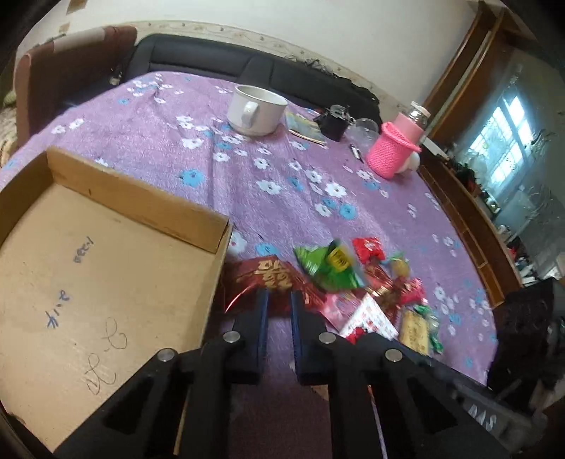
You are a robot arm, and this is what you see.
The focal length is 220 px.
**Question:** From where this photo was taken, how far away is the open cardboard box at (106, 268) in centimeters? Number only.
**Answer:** 11.0

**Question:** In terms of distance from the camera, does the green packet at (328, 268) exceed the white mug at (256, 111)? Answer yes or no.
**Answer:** no

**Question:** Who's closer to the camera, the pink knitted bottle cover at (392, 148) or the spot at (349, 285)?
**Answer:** spot at (349, 285)

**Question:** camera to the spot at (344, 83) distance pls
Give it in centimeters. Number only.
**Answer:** 115.8

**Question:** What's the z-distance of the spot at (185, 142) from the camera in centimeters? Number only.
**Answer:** 22.3

